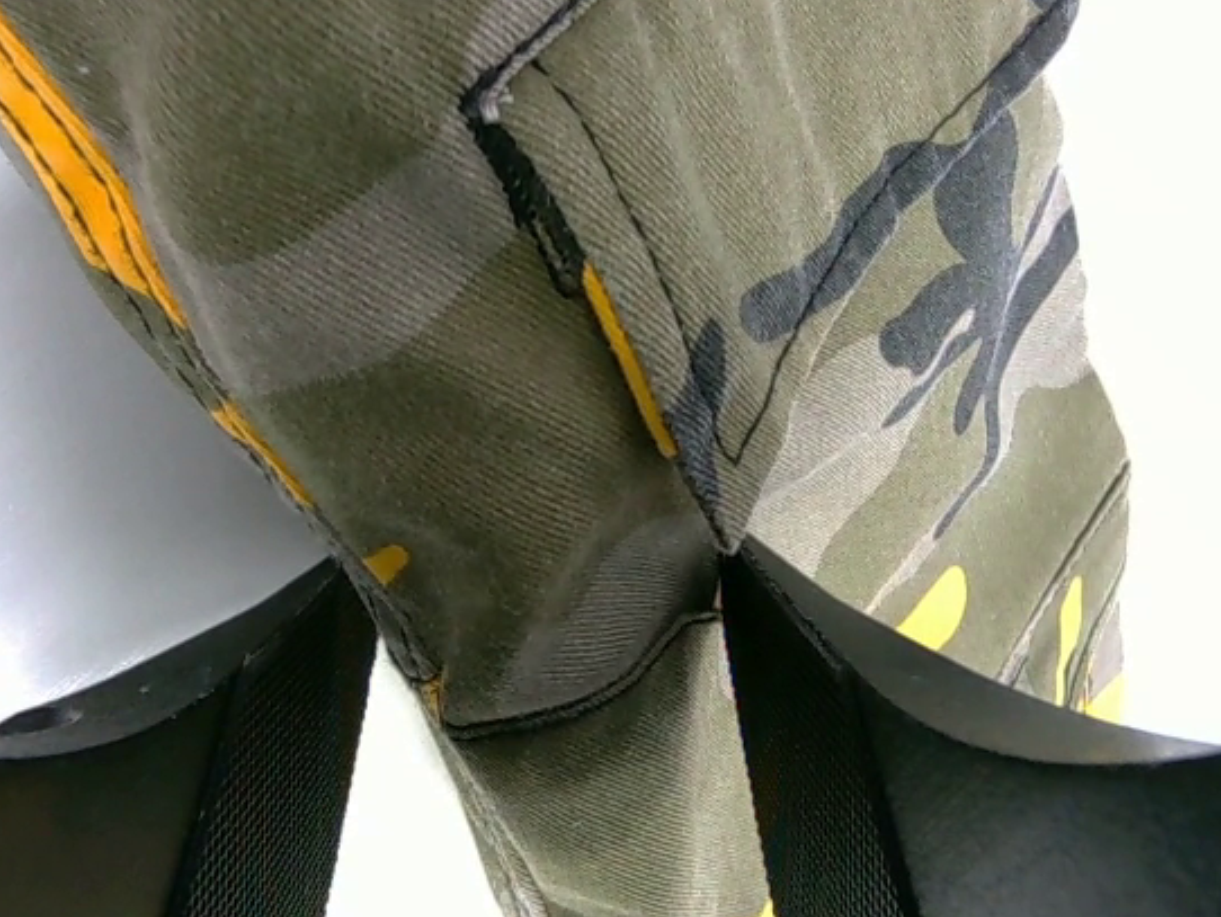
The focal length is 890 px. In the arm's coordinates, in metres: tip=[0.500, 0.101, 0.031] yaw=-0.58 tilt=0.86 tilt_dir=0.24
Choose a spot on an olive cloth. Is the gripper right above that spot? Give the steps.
Olive cloth: at (559, 460)
Spot straight below the gripper: (541, 554)
Gap right in the picture ≈ -0.026 m, ignoring height (the point only appears right of the landing spot because of the viewpoint)
Gap up in the picture ≈ 0.031 m
Picture right, in the arm's axes = (cos(yaw), sin(yaw)) = (cos(-0.58), sin(-0.58)) = (0.836, -0.548)
Picture up, in the arm's axes = (-sin(yaw), cos(yaw)) = (0.548, 0.836)
Move = gap right * picture right + gap up * picture up = -0.026 * (0.836, -0.548) + 0.031 * (0.548, 0.836) = (-0.005, 0.040) m
Target = tip + move = (0.500, 0.101) + (-0.005, 0.040) = (0.495, 0.141) m
Distance to move = sqrt((-0.005)^2 + 0.040^2) = 0.040 m
Lined up (within 0.02 m)? 0.040 >= 0.02, so no
